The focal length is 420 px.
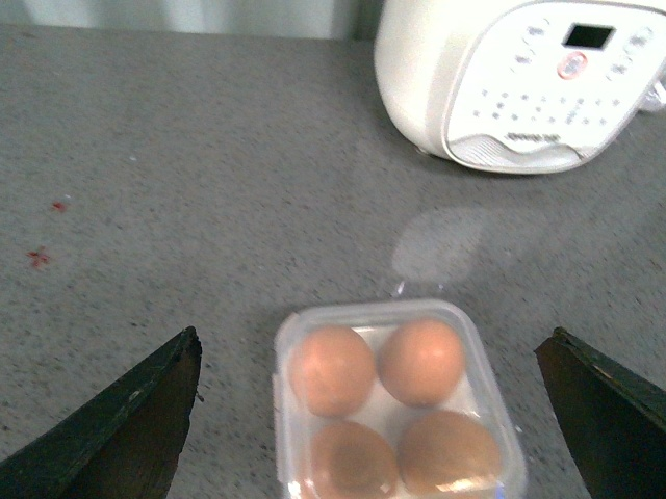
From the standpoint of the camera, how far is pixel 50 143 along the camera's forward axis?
348mm

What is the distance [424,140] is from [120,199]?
25.3cm

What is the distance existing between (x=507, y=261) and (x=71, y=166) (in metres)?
0.355

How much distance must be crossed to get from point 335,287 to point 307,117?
20.5 centimetres

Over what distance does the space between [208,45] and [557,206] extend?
42.3 centimetres

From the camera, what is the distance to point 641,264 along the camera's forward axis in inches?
13.22

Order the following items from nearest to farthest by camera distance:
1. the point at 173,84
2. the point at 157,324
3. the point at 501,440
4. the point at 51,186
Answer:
1. the point at 501,440
2. the point at 157,324
3. the point at 51,186
4. the point at 173,84

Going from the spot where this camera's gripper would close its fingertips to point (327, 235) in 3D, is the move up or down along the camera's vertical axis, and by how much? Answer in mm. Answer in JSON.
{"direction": "up", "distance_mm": 36}

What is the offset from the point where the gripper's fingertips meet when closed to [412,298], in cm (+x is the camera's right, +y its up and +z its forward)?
(4.6, -0.8, 18.3)

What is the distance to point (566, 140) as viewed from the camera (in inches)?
13.14

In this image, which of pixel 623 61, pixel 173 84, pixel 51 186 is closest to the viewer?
pixel 623 61

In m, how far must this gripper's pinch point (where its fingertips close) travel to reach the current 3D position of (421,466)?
0.102

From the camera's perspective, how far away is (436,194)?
1.181 feet

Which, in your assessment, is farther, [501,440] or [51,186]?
[51,186]

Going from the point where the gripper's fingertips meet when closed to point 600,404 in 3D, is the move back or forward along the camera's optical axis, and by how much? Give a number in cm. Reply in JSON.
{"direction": "back", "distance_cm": 2.1}

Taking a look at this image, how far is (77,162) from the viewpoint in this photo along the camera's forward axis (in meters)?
0.337

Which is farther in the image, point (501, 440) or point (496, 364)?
point (496, 364)

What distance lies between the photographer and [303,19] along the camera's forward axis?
508 mm

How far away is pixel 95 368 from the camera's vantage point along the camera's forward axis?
0.230 metres

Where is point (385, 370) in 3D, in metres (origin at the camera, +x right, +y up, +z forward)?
(0.026, -0.056, 0.202)

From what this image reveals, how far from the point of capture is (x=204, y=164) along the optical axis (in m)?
0.351

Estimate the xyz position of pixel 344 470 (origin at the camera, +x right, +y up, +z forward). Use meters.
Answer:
(0.005, -0.083, 0.159)

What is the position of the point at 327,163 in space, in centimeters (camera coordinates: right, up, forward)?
(-0.4, 8.1, 36.8)

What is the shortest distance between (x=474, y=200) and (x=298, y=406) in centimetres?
25.6

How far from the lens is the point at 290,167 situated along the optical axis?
1.175 ft

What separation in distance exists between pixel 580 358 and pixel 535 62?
26.3cm
